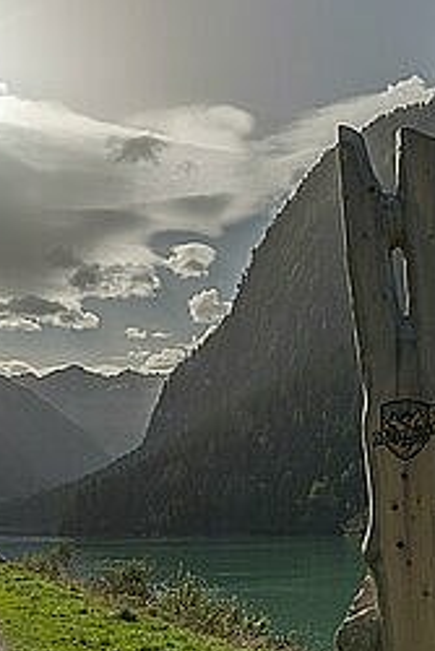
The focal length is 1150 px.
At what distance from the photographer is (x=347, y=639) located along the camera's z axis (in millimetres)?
7036

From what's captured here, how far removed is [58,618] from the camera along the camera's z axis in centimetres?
2470

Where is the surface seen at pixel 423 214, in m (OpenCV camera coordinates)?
(1.29, -0.69, 7.29)

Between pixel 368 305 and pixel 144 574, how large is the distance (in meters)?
29.2

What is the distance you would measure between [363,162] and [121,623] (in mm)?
18449

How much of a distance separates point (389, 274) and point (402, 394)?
2.59 ft

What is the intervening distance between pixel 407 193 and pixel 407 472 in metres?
1.78

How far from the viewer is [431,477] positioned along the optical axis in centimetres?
685

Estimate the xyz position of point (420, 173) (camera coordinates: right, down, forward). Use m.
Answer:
(1.28, -0.95, 7.39)

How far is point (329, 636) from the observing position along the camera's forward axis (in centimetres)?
3336

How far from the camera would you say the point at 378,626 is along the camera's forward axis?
698cm

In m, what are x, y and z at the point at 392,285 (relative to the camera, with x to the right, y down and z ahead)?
(1.09, -0.25, 7.22)

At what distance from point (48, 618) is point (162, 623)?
2464 mm

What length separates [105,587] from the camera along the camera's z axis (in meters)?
34.6

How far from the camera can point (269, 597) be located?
53299 mm

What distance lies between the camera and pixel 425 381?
697cm

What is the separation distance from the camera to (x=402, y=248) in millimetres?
7385
